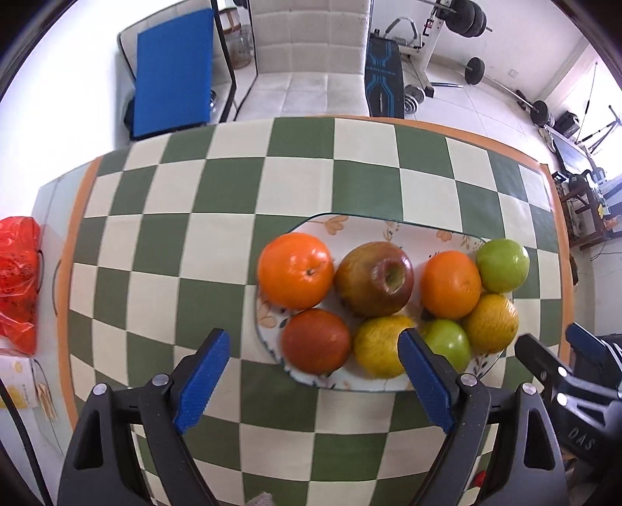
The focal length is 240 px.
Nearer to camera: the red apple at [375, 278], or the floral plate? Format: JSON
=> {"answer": "red apple"}
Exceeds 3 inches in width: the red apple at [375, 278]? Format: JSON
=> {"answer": false}
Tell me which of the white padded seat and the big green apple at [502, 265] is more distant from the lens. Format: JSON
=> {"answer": "white padded seat"}
